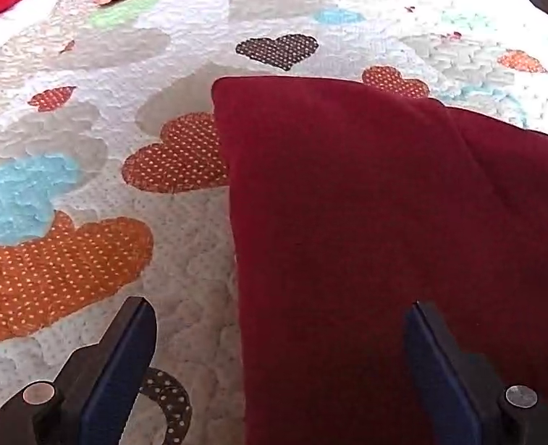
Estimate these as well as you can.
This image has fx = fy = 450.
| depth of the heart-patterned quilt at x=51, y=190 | 26.6 cm |
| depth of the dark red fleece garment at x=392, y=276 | 15.5 cm |
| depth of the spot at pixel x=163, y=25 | 43.5 cm |
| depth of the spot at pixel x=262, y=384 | 13.6 cm |
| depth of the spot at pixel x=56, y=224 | 24.6 cm |
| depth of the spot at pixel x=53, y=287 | 21.2 cm |
